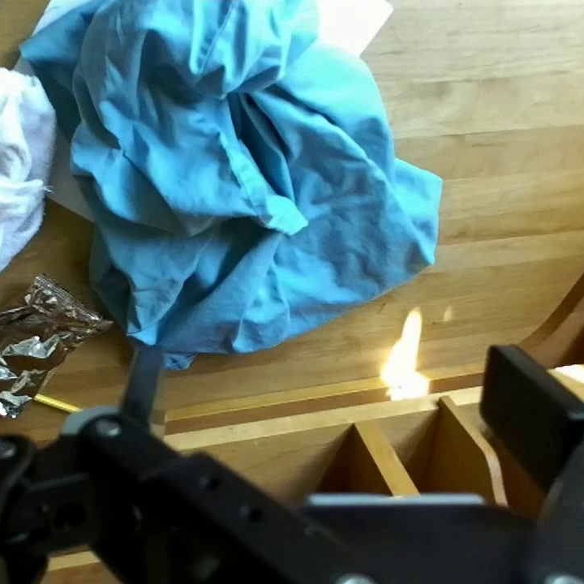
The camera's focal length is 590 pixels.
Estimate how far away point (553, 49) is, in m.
0.515
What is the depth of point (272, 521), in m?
0.083
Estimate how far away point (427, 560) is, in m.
0.084
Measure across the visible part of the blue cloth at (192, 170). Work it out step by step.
Physical size ≈ 24.1 cm
Edge pixels: (87, 202), (383, 112)
Size in the image = sqrt((383 - 87)^2 + (202 - 112)^2) = 309 px
